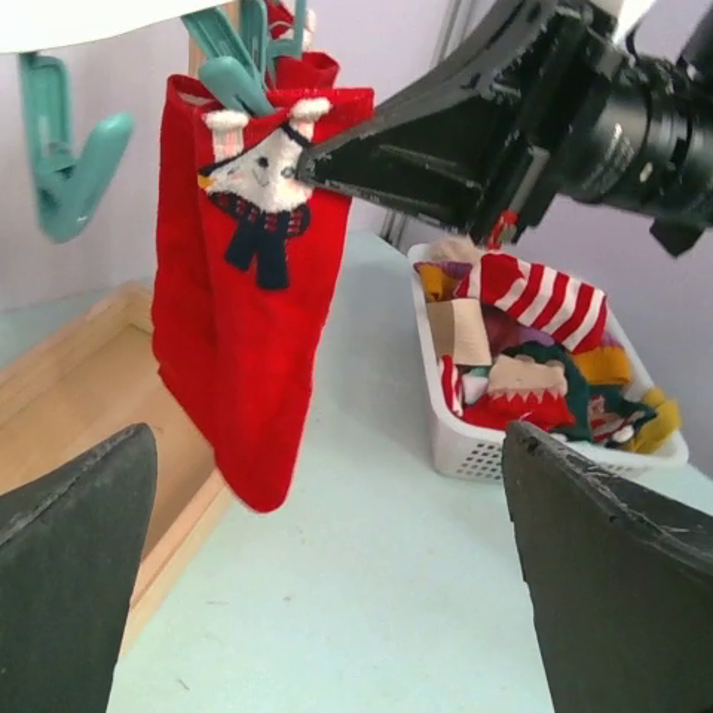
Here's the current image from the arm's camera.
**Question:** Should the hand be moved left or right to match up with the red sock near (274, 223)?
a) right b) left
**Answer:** b) left

